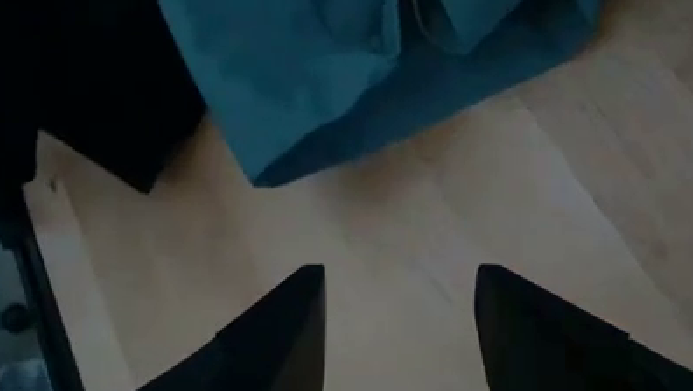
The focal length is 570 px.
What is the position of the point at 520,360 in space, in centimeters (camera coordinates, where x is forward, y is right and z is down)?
(8.4, 2.6, 2.4)

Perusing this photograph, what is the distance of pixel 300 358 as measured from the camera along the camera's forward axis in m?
0.076

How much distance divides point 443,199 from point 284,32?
84 millimetres

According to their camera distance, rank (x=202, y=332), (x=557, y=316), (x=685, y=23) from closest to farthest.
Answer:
(x=557, y=316)
(x=685, y=23)
(x=202, y=332)

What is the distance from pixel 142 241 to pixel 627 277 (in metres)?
0.214

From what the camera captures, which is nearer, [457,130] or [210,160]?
[457,130]

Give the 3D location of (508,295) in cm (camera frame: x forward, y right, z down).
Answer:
(8.9, 2.5, 1.6)

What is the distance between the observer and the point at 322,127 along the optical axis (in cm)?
18.4

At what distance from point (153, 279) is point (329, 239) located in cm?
9.7

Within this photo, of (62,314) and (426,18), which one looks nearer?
(426,18)

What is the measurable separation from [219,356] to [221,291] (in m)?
0.192

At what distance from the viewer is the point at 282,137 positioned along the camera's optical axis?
0.186 metres

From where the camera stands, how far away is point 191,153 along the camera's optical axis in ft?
0.893

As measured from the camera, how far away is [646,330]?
181 mm

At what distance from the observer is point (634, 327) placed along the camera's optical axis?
0.182 metres

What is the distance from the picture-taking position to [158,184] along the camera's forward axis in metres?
0.279

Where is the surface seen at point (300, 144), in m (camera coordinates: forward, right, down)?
(0.187, -0.015, -0.017)

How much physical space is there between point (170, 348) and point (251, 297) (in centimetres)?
5.1

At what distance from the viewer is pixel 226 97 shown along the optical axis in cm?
19.3

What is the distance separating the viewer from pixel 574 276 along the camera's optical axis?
0.629 feet

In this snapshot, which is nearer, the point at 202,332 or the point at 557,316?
the point at 557,316

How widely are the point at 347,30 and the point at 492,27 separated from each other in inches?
1.99

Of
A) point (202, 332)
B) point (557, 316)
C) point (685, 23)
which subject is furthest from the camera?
point (202, 332)
